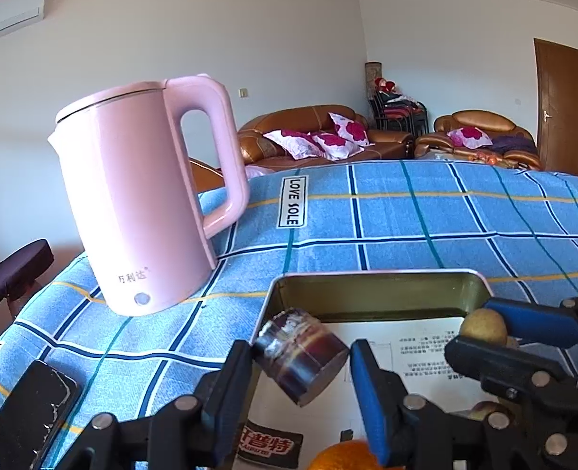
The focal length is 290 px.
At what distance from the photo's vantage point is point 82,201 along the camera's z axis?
21.7cm

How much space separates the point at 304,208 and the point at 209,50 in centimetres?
253.9

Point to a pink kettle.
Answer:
(138, 196)

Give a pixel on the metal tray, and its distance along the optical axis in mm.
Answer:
[380,284], 194 mm

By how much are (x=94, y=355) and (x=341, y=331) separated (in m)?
0.223

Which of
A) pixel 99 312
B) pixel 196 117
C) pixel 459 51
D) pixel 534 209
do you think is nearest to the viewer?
pixel 99 312

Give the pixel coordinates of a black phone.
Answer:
(24, 438)

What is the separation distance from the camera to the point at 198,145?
232.1 cm

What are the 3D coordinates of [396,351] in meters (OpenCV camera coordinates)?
(0.075, 0.079, 0.179)

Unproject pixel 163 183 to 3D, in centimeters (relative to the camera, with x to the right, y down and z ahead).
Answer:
(-11.5, -5.0, 24.7)

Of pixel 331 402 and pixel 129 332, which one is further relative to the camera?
pixel 129 332

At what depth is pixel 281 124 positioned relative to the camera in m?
2.596

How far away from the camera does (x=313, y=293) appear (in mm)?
208

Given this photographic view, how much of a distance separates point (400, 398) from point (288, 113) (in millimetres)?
2929

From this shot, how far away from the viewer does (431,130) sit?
3.717 meters

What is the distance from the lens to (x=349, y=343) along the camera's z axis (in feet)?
0.633

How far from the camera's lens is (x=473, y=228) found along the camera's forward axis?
0.296 meters

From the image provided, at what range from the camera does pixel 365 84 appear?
3948mm

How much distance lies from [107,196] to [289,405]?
0.732ft

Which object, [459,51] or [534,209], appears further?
[459,51]
